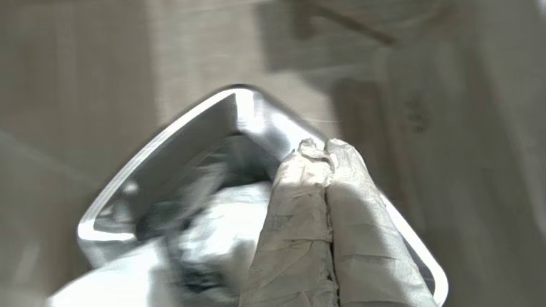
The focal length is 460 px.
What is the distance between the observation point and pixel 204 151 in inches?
14.62

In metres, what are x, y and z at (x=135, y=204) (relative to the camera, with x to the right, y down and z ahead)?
(-0.099, 0.037, 0.334)

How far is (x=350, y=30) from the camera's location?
2.367 ft

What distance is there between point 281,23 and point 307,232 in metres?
0.683

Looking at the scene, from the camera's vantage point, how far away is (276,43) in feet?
2.374

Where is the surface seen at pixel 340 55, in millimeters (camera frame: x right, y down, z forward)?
(102, -146, 706)

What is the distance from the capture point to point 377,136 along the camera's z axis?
0.653m

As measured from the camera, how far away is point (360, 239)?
84 millimetres

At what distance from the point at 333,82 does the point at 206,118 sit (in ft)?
1.231

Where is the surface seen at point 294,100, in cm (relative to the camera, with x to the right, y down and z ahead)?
(3.2, -7.7, 68.7)

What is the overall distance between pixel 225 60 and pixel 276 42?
0.272 ft

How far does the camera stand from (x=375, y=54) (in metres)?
0.702

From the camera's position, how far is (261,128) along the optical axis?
1.146 ft

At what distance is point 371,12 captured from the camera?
731mm

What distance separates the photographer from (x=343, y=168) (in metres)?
0.102
